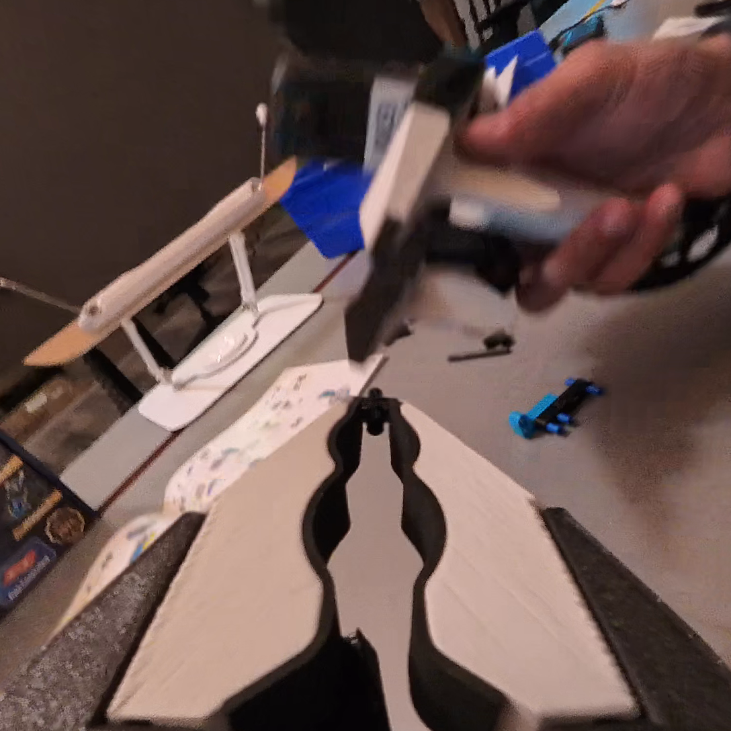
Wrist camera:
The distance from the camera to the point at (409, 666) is 0.08 m.
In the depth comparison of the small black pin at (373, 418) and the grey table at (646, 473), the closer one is the small black pin.
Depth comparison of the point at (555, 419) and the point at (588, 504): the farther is the point at (555, 419).
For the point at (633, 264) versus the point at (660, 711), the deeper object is the point at (633, 264).
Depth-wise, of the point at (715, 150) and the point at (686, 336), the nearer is the point at (715, 150).
